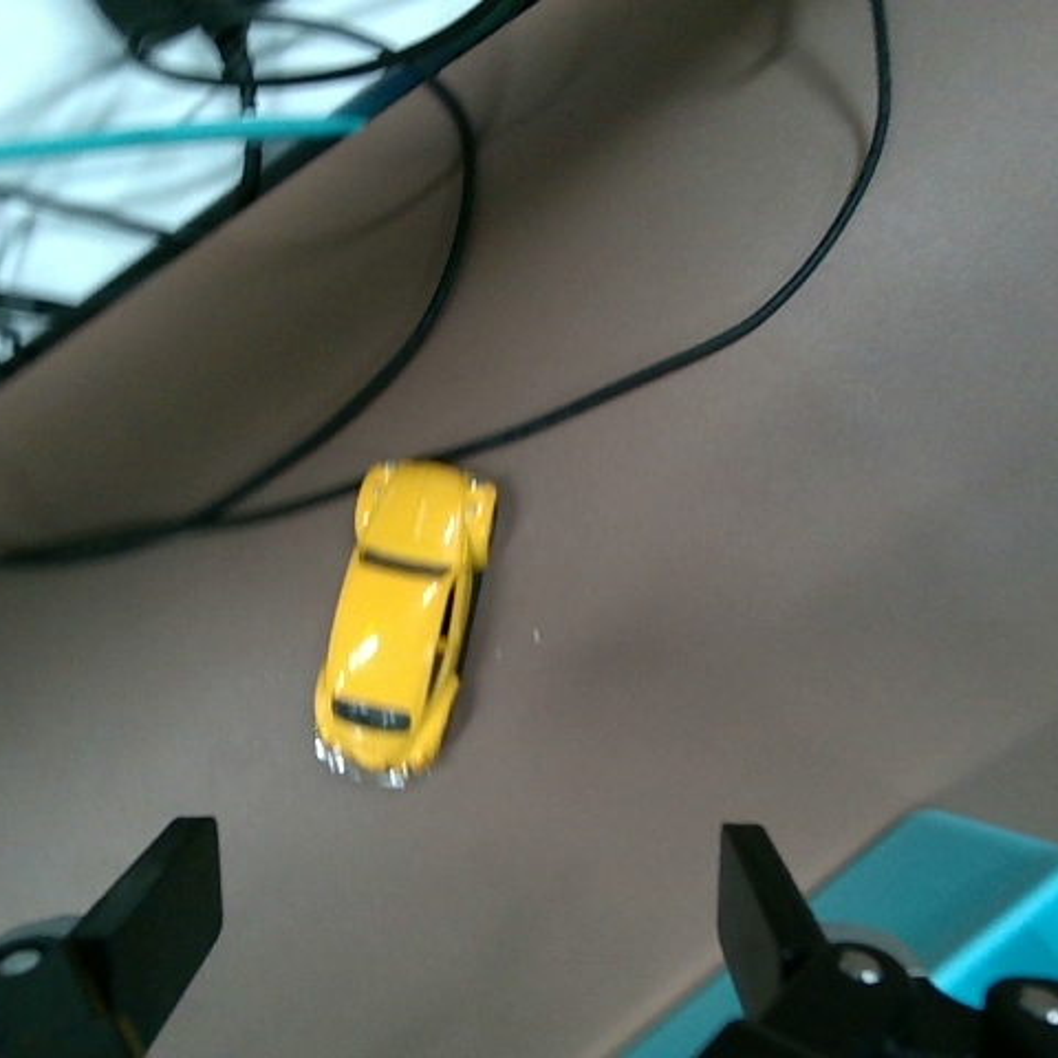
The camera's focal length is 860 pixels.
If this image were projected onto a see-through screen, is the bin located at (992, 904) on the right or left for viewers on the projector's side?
Right.
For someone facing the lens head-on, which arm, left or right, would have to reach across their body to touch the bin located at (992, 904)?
Right.
